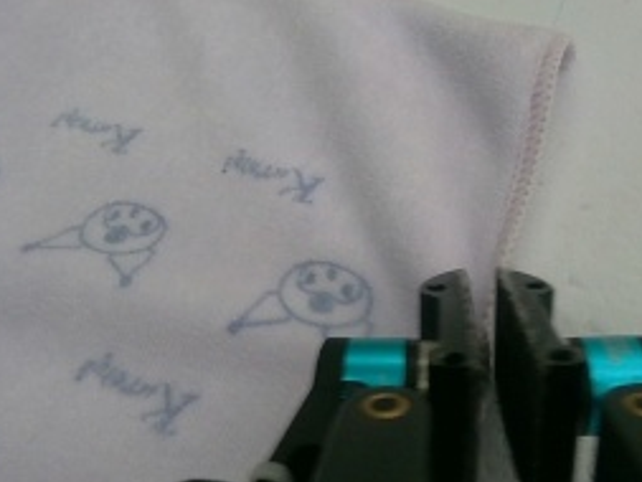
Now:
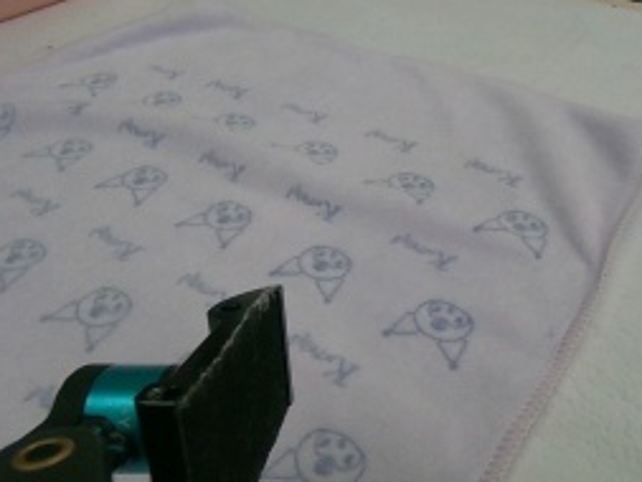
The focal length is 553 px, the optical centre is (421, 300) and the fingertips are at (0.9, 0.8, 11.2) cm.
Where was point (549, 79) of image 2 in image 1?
out of view
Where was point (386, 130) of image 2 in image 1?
[90, 109]
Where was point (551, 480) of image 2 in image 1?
out of view
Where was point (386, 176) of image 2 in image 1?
[80, 217]
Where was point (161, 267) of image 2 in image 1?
out of view
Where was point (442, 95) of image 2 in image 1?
[196, 18]
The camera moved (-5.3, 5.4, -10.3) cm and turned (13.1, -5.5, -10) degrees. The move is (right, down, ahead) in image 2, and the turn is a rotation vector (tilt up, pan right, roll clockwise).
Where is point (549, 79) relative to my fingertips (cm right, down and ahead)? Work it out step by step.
Same point in image 1: out of view, so can't triangulate
Estimated depth ≈ 30.9 cm
Right of the camera = (x − centre x) × depth ÷ focal length = (549 − 421) × 30.9 ÷ 553 = 7.2 cm
Down from the camera = (y − centre y) × depth ÷ focal length = (79 − 300) × 30.9 ÷ 553 = -12.3 cm
From the fingertips = (right, down, depth) − fingertips = (7.2, -12.3, 30.9) − (0.9, 0.8, 11.2) = (6.3, -13.1, 19.7) cm
Between the fingers? no
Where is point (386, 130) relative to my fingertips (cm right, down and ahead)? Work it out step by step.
Same point in image 1: (90, 109)
Lens distortion: small
Without the rotation = (90, 109) rotated by (-13.1, 5.5, 10) degrees = (198, 204)
Parallax in x = 198 − 386 = -188 px
Pixels from centre = 198 − 421 = -223 px
Depth = (focal length × move right − pixels from centre × move ahead) ÷ parallax = (553 × (-5.3) − (-223) × (-10.3)) ÷ (-188) = (-2930.9 − 2296.9) ÷ (-188) = -5227.8 ÷ (-188) = 27.8 cm
Right of the camera = (x − centre x) × depth ÷ focal length = (386 − 421) × 27.8 ÷ 553 = -1.8 cm
Down from the camera = (y − centre y) × depth ÷ focal length = (130 − 300) × 27.8 ÷ 553 = -8.5 cm
From the fingertips = (right, down, depth) − fingertips = (-1.8, -8.5, 27.8) − (0.9, 0.8, 11.2) = (-2.7, -9.3, 16.6) cm
Between the fingers? no
